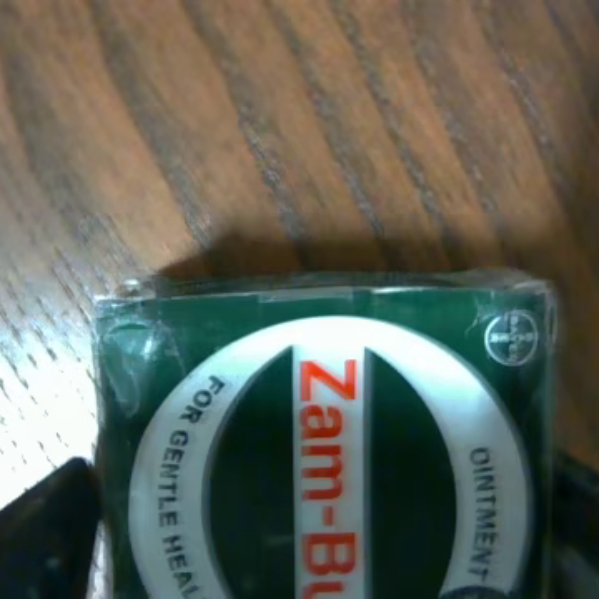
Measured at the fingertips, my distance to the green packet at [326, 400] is 1.3 in.
